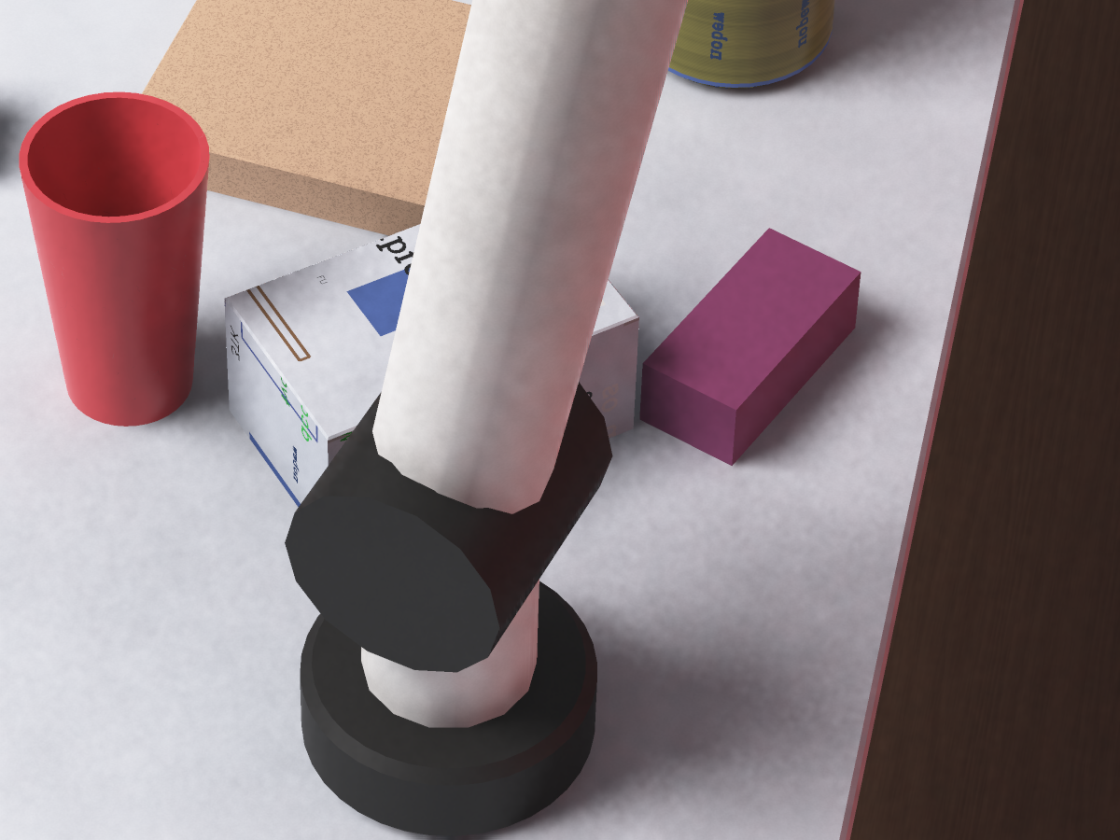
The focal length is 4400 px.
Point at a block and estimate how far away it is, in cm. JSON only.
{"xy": [749, 346], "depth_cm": 158.8}
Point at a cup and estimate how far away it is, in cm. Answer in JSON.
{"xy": [125, 262], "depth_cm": 152.3}
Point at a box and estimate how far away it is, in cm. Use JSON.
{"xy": [319, 101], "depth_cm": 168.3}
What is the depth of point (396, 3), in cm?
172.2
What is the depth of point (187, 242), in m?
1.534
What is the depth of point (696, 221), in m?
1.674
